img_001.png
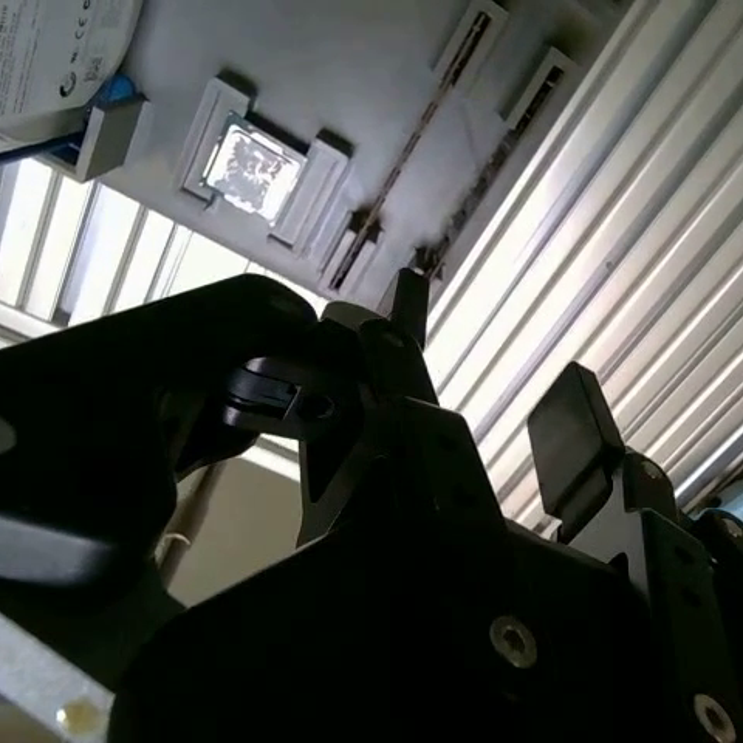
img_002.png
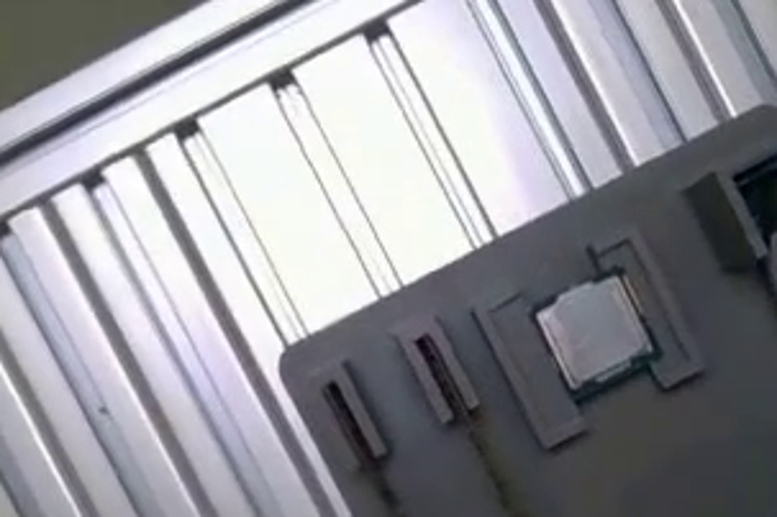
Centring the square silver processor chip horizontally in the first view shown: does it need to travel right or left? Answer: Right
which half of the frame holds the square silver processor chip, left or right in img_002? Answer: Right
